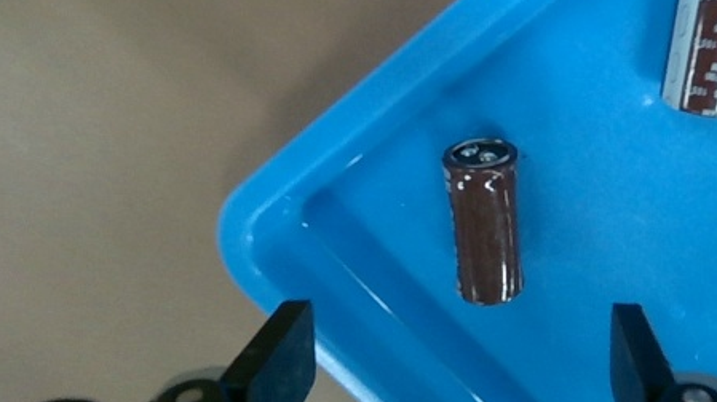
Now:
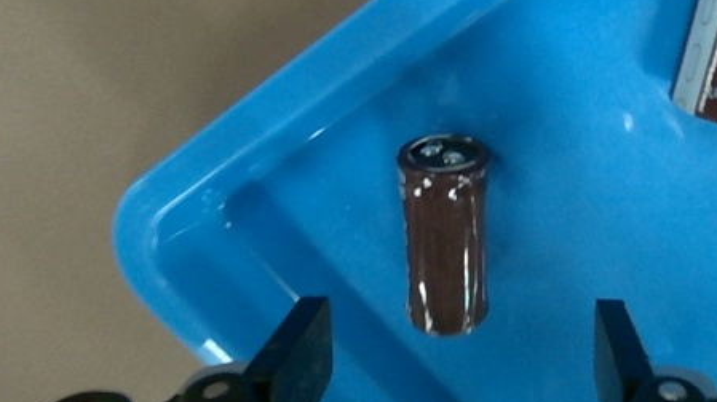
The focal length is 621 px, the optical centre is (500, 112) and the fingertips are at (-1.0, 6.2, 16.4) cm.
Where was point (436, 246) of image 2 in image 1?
[477, 230]
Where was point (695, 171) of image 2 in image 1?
[689, 156]
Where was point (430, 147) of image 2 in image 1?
[468, 149]
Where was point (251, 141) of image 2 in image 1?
[322, 154]
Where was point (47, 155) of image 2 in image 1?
[155, 177]
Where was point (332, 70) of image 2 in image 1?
[386, 93]
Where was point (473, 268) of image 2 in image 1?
[509, 247]
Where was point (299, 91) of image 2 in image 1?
[360, 112]
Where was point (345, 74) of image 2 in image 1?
[397, 94]
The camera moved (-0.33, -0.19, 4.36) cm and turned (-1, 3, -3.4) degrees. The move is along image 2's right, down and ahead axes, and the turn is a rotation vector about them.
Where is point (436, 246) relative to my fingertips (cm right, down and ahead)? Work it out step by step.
In image 1: (477, 230)
Lens distortion: small
Corrected for the turn = (477, 230) rotated by (1, -3, 3.4) degrees = (438, 217)
Parallax in y = 217 − 246 = -29 px
Pixels from centre = 217 − 112 = 105 px
Depth = (focal length × move down − pixels from centre × move ahead) / parallax = (621 × (-0.19) − 105 × 4.36) / (-29) = (-117.99 − 457.8) / (-29) = -575.79 / (-29) = 19.9 cm
Right of the camera = (x − centre x) × depth / focal length = (436 − 500) × 19.9 / 621 = -2.1 cm
Down from the camera = (y − centre y) × depth / focal length = (246 − 112) × 19.9 / 621 = 4.3 cm
Offset = (right, down, depth) − fingertips = (-2.1, 4.3, 19.9) − (-1.0, 6.2, 16.4) = (-1.1, -1.9, 3.5) cm
Is that point where the fingertips would close? no
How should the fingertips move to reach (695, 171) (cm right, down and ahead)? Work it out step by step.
In image 1: (689, 156)
Lens distortion: small
Corrected for the turn = (689, 156) rotated by (1, -3, 3.4) degrees = (651, 155)
Parallax in x = 651 − 695 = -44 px
Pixels from centre = 651 − 500 = 151 px
Depth = (focal length × move right − pixels from centre × move ahead) / parallax = (621 × (-0.33) − 151 × 4.36) / (-44) = (-204.93 − 658.36) / (-44) = -863.29 / (-44) = 19.6 cm
Right of the camera = (x − centre x) × depth / focal length = (695 − 500) × 19.6 / 621 = 6.2 cm
Down from the camera = (y − centre y) × depth / focal length = (171 − 112) × 19.6 / 621 = 1.9 cm
Offset = (right, down, depth) − fingertips = (6.2, 1.9, 19.6) − (-1.0, 6.2, 16.4) = (7.2, -4.3, 3.2) cm
Is that point where the fingertips would close? no
